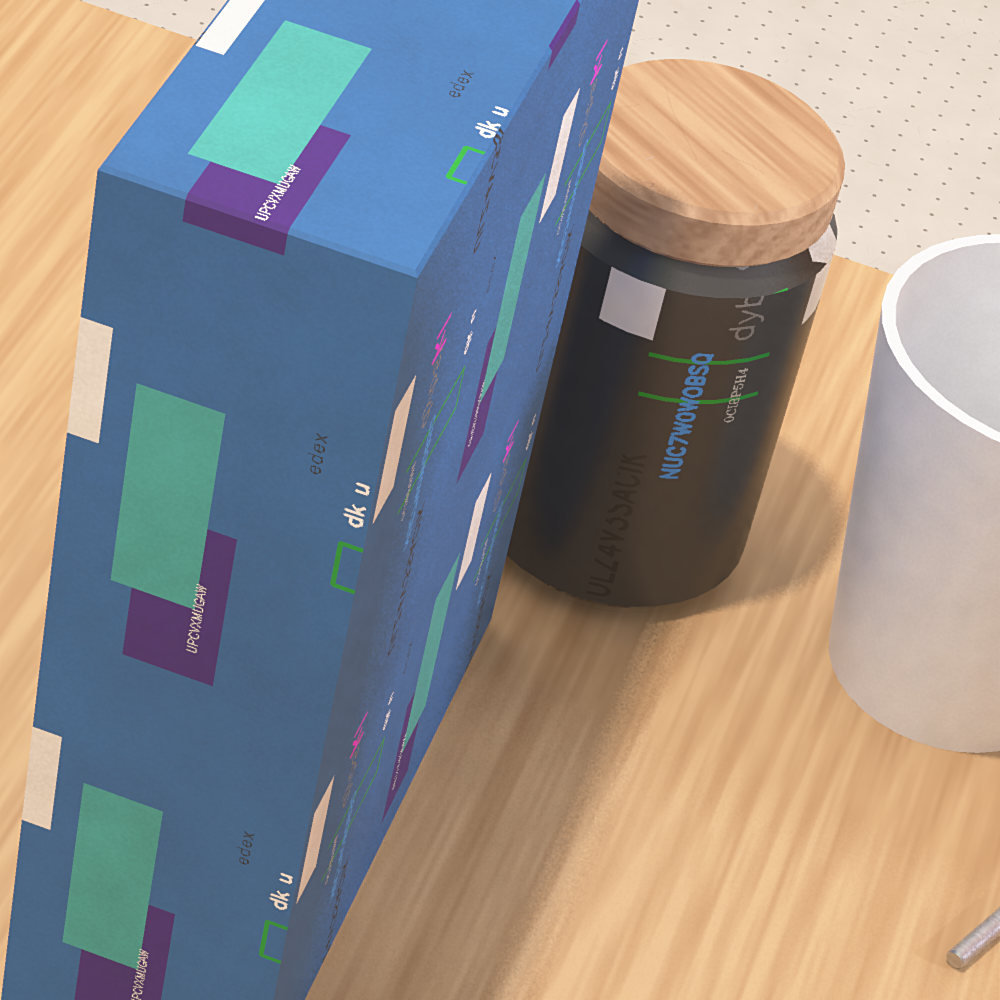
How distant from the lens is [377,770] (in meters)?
0.669

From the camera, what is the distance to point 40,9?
93.4 centimetres

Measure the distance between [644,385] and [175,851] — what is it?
177 millimetres

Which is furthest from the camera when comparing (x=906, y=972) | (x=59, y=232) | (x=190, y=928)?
(x=59, y=232)

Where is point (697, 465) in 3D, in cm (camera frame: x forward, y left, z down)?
(75.2, -4.5, -0.8)

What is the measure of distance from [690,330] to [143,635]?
185 millimetres

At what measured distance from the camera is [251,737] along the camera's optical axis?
0.592 m

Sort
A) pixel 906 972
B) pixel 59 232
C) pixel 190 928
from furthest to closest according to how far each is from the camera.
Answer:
1. pixel 59 232
2. pixel 906 972
3. pixel 190 928

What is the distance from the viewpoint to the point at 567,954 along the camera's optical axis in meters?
0.701

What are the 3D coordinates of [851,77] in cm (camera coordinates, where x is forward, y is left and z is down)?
(230.6, -24.7, -29.7)

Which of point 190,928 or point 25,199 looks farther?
point 25,199

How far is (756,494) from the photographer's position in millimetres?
780

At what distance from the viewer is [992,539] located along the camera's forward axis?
717 mm

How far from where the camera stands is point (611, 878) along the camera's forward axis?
0.720 m

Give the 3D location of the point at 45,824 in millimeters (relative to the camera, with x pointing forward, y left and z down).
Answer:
(623, 86, 62)

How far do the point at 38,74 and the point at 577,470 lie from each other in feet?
0.785

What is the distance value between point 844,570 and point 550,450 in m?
0.075

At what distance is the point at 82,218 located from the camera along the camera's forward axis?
2.836 feet

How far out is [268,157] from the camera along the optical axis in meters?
0.535

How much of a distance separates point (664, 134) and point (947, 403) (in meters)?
0.088

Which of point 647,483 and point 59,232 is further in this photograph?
point 59,232
